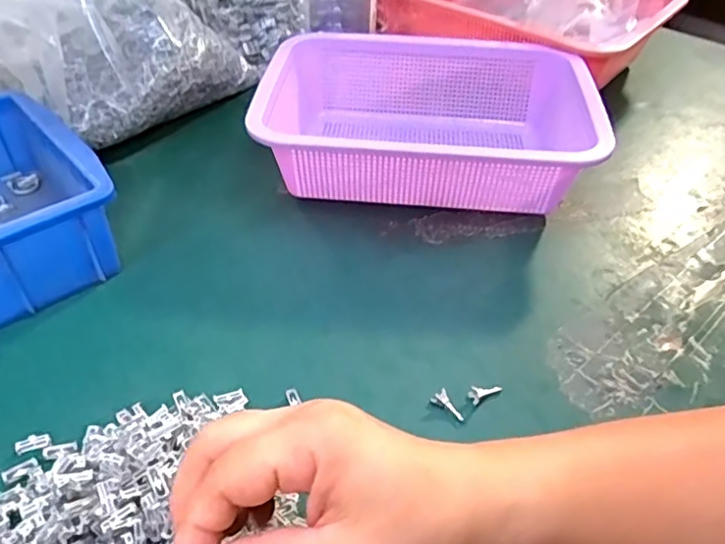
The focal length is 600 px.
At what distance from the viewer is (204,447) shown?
0.23m

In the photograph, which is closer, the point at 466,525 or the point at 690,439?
the point at 466,525

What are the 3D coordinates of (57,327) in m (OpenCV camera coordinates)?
(-0.196, 0.036, 0.388)

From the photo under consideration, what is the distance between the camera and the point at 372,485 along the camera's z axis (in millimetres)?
205

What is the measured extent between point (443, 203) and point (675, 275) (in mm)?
175

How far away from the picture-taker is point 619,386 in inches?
14.19

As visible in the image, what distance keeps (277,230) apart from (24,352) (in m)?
0.18

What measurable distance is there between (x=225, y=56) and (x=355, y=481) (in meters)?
0.48

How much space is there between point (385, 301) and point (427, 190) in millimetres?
108

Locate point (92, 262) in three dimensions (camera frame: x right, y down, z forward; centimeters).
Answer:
(-17.9, -0.6, 40.1)

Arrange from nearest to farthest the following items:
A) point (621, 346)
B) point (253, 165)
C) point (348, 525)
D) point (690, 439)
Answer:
point (348, 525) → point (690, 439) → point (621, 346) → point (253, 165)

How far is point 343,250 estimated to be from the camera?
44.3 centimetres

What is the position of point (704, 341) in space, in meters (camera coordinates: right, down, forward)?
(0.221, 0.045, 0.390)

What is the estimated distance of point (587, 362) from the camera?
0.37 m

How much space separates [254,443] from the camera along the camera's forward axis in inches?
8.29

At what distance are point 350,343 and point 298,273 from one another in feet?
0.23

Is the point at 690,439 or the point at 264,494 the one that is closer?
the point at 264,494

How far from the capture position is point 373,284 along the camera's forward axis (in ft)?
1.37

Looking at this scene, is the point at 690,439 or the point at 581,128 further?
the point at 581,128

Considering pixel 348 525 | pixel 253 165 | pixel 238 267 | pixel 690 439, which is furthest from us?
pixel 253 165

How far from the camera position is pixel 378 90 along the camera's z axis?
56.8 cm

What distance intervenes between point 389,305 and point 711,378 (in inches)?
7.97

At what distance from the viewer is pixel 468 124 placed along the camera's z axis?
0.57 meters
